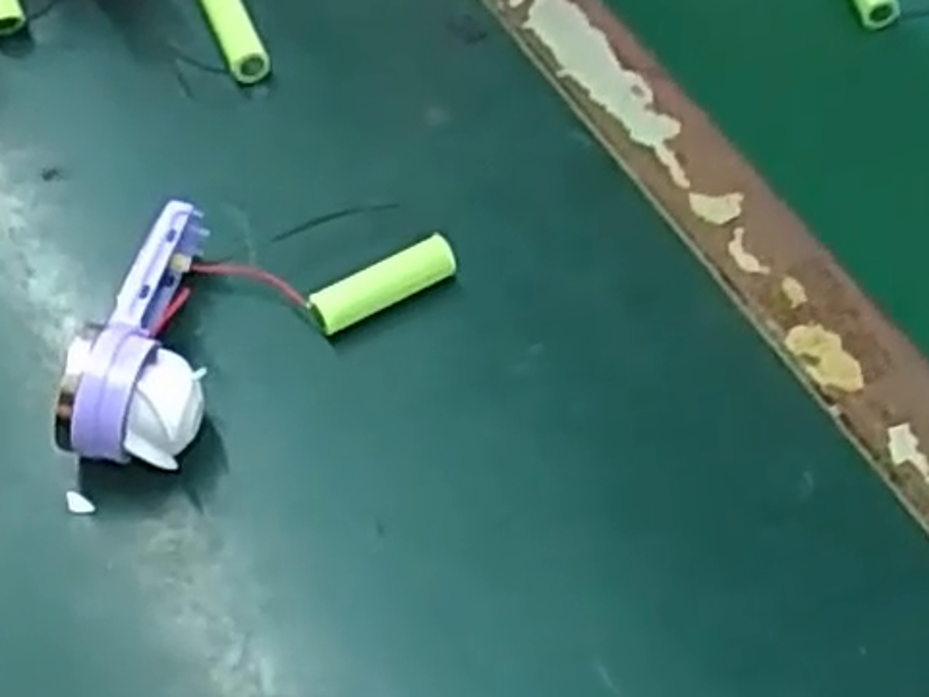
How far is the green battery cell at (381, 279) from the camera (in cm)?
40.1
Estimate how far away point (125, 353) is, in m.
0.362
